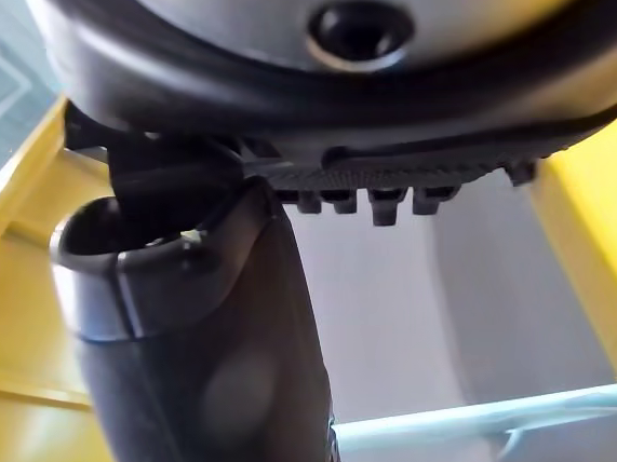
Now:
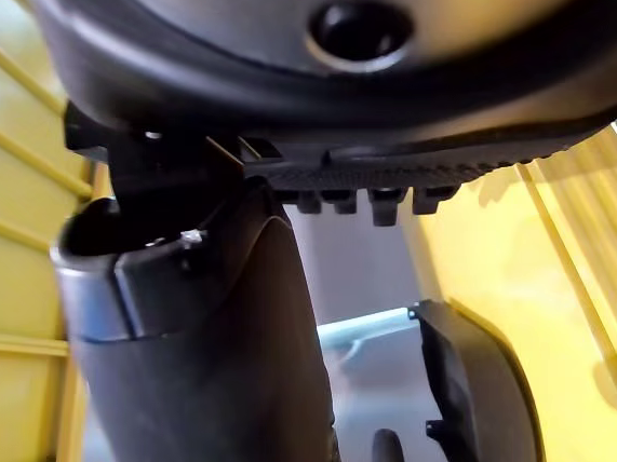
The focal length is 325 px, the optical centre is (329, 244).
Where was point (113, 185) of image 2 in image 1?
on the gripper
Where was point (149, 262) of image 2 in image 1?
on the gripper
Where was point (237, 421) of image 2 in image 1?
on the gripper
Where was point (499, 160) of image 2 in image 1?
on the gripper
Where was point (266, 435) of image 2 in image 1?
on the gripper
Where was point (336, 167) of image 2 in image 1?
on the gripper
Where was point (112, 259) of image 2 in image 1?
on the gripper
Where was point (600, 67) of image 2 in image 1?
on the gripper
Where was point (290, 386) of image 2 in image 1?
on the gripper
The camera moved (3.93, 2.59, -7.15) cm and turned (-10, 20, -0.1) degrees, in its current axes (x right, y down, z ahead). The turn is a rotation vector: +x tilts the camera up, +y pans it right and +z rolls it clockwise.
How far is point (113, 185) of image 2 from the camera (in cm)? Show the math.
Same point in image 1: it moves with the camera, so can't triangulate
Estimated depth ≈ 6.0 cm
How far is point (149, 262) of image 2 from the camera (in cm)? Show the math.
Same point in image 1: it moves with the camera, so can't triangulate
Estimated depth ≈ 4.5 cm
